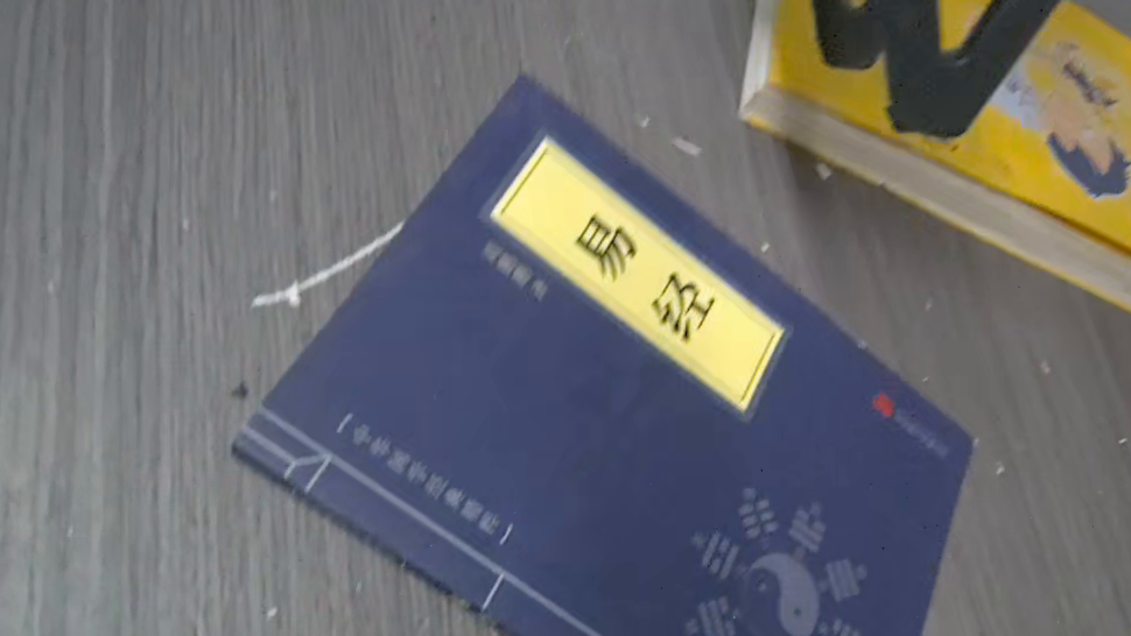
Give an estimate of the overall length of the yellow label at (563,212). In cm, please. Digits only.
9.3
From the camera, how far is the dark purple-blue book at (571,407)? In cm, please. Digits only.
21.6
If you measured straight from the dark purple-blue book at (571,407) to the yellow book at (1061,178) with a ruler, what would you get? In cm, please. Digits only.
23.2
